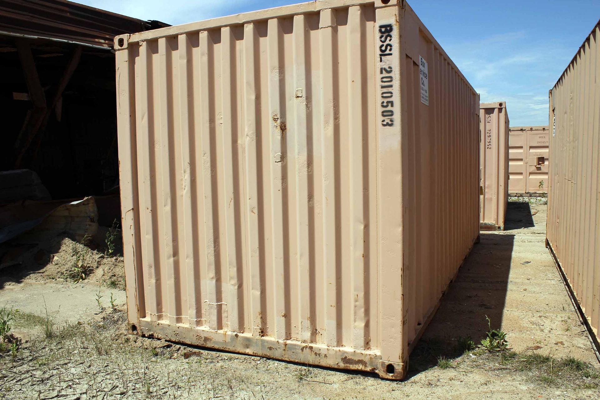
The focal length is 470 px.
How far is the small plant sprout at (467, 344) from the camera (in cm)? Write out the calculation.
Edge pixels: (457, 344), (475, 344)
True size ≈ 14.0 cm
Apparent size = 475 - 457 = 18 px
Depth = focal length * true size / apparent size = 470 * 14.0 / 18 = 365.6 cm
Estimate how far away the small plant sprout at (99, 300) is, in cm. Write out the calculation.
Edge pixels: (99, 287), (102, 310)
True size ≈ 24.2 cm
Apparent size = sqrt((102 - 99)^2 + (310 - 287)^2) = 23 px
Depth = focal length * true size / apparent size = 470 * 24.2 / 23 = 494.5 cm
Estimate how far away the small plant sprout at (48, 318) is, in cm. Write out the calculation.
Edge pixels: (45, 300), (45, 337)
True size ≈ 33.8 cm
Apparent size = 337 - 300 = 37 px
Depth = focal length * true size / apparent size = 470 * 33.8 / 37 = 429.4 cm
